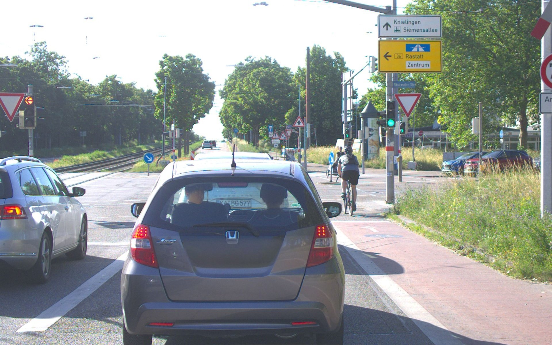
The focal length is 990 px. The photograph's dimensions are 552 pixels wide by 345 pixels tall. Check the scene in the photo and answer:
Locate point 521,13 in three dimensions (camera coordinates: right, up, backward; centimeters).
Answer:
(1882, 1175, -7504)

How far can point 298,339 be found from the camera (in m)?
6.87

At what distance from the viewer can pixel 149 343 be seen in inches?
282

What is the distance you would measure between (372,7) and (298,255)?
2350 centimetres

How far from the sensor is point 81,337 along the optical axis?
8.37 metres

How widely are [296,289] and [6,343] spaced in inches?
108

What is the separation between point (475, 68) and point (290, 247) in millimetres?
69866

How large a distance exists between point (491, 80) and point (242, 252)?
72369 mm

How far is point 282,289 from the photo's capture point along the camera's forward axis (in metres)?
6.86

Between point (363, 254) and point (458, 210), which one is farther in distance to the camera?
point (458, 210)

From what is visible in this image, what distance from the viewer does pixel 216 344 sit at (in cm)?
731

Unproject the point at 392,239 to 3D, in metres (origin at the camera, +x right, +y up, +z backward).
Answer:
(2.18, -1.28, -18.14)

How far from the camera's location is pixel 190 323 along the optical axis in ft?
22.5

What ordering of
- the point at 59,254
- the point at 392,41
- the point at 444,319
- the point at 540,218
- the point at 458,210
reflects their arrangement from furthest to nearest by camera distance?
the point at 392,41 > the point at 458,210 > the point at 540,218 > the point at 59,254 > the point at 444,319

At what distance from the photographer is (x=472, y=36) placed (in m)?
74.7

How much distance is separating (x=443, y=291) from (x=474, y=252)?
4.38 meters

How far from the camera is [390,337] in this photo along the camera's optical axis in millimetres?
8455

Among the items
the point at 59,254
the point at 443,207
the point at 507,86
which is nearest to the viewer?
the point at 59,254

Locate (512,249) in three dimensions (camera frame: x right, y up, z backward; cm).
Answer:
(339, -114, -1404)

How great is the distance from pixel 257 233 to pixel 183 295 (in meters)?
1.63

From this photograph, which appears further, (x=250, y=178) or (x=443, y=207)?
(x=443, y=207)

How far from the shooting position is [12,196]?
10828mm
